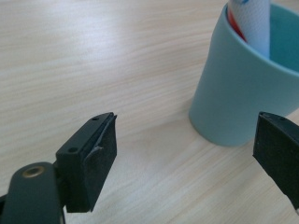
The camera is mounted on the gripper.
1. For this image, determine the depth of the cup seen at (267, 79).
11.1 centimetres
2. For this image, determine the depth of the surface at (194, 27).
30.3 centimetres
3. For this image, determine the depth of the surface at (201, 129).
18.5 centimetres
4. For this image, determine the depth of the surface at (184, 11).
32.5 centimetres
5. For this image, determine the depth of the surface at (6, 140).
16.2 centimetres
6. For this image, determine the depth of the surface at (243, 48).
11.1 centimetres
